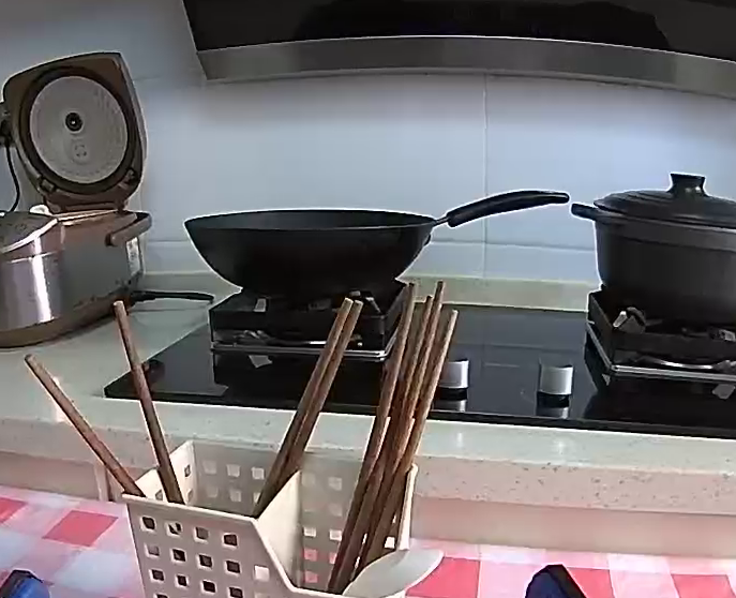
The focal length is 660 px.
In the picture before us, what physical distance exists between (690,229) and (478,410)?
0.991 ft

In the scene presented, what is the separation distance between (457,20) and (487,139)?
212mm

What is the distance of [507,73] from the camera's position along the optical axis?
3.274ft

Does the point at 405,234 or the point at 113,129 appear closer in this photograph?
the point at 405,234

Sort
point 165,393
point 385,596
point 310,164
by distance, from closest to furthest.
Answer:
point 385,596 < point 165,393 < point 310,164

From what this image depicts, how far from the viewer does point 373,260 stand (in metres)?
0.733

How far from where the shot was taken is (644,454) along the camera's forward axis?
505 mm

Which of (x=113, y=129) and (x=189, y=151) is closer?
(x=113, y=129)

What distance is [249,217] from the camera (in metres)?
0.911

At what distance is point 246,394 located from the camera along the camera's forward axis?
2.051 ft

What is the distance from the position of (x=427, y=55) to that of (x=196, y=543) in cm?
79.3

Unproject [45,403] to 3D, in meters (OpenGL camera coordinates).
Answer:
(-0.328, -0.100, -0.613)

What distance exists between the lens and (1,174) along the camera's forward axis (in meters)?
1.185

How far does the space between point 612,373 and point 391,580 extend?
0.469 m

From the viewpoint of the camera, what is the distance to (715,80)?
859mm

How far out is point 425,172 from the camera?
3.461 feet

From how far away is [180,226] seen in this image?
1143 millimetres

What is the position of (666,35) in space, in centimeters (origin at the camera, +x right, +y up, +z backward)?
(43.2, 38.8, -83.1)

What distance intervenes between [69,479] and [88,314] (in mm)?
353

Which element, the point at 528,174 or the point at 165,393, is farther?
the point at 528,174

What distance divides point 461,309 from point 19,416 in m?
0.638

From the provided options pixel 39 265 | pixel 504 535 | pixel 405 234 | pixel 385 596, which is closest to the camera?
pixel 385 596

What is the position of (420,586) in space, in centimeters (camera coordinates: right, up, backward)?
(4.5, -22.1, -48.0)
